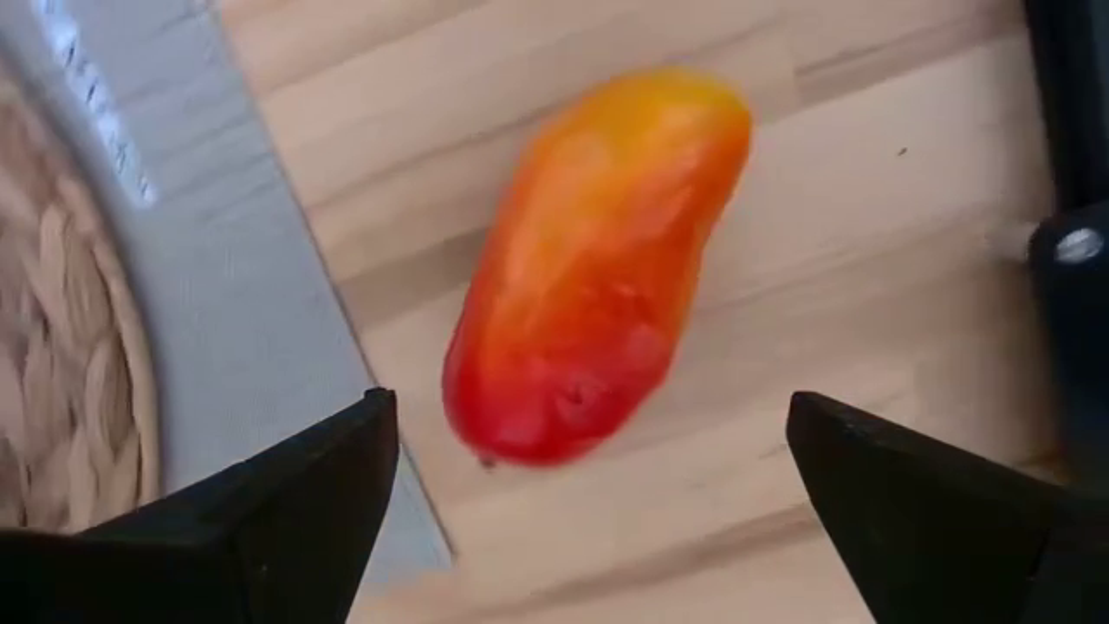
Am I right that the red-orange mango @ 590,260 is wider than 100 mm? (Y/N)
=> N
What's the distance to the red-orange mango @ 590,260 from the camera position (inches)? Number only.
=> 5.4
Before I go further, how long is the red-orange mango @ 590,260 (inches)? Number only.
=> 4.4
